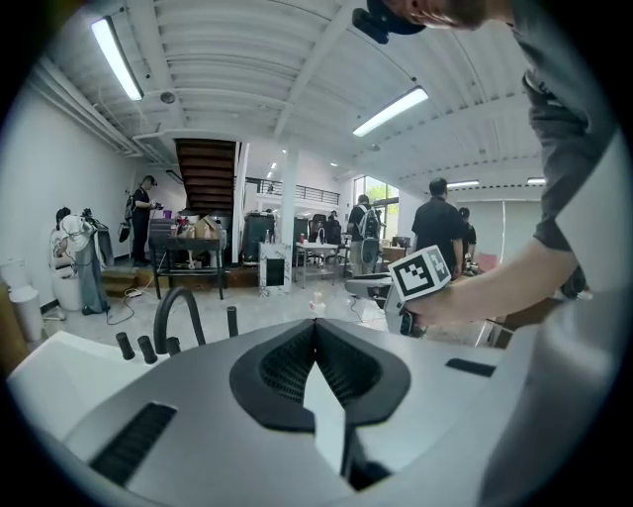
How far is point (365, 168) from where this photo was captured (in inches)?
131.12

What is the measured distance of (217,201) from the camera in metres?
3.414

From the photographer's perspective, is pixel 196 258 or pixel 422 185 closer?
pixel 196 258

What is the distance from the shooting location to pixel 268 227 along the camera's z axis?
2682 mm

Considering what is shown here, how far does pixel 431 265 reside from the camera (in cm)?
19.1

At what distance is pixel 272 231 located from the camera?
8.946 ft

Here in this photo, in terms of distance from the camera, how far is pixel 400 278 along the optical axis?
223 mm

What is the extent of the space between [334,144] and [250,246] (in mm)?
2618

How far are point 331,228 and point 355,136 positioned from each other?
2.212m

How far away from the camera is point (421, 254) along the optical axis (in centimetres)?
20.0

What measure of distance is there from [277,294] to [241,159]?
2.611 m

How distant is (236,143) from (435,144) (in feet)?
12.702

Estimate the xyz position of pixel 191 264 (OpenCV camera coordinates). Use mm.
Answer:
(-1875, 213, 1861)

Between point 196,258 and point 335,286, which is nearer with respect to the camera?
point 196,258

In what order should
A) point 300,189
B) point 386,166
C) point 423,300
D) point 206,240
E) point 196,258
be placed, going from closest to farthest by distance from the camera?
point 423,300 → point 206,240 → point 196,258 → point 386,166 → point 300,189

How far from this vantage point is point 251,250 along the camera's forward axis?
8.485ft

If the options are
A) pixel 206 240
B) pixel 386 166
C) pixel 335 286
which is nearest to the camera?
pixel 206 240

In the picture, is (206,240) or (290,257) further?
(290,257)

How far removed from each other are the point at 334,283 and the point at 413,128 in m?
3.232

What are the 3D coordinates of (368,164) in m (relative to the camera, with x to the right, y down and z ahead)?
(1.315, -2.156, 3.325)

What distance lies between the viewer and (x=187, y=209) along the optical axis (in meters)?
2.533

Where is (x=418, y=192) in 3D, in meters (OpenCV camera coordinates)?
(3.779, -2.139, 4.640)

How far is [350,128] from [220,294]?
337.8 cm
